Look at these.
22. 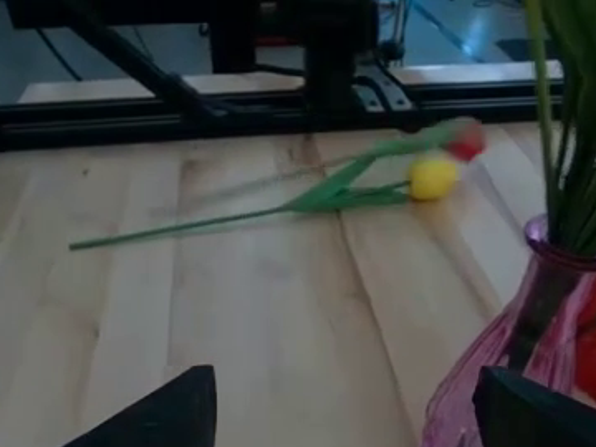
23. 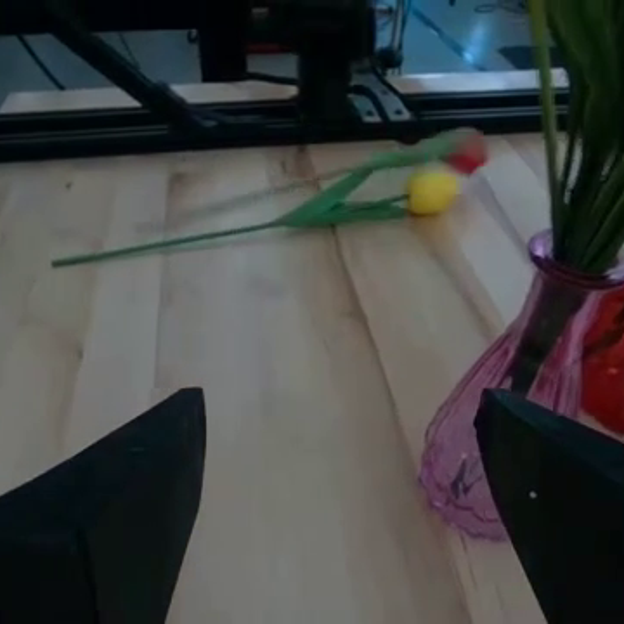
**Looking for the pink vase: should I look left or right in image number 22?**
right

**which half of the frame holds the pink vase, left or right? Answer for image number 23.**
right

